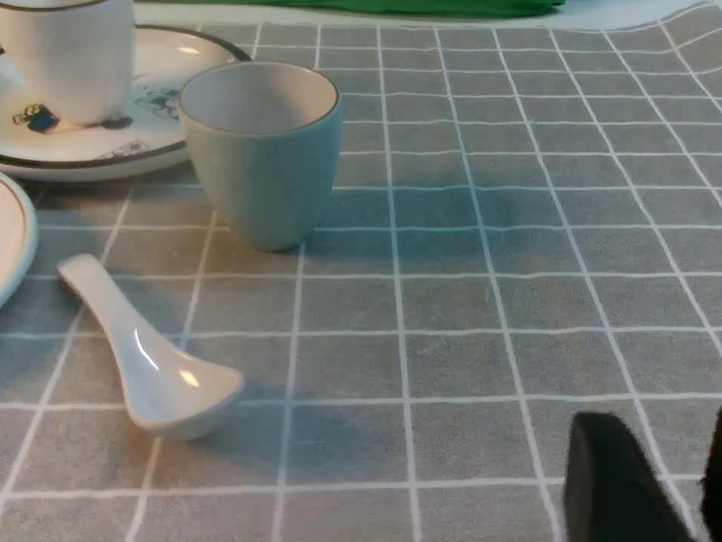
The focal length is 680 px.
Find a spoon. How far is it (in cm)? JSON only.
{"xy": [182, 390], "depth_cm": 27.2}
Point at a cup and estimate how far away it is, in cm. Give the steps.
Location: (259, 108)
Edges: (253, 245), (262, 63)
Size in the image = √((262 − 253)² + (245 − 63)²) = 182 px
Real size ≈ 9.1 cm
Distance from the camera = focal length × real size ÷ size in the image = 680 × 9.1 ÷ 182 = 34.0 cm
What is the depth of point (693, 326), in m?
0.326
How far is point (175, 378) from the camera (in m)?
0.279
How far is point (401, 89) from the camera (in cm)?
49.4
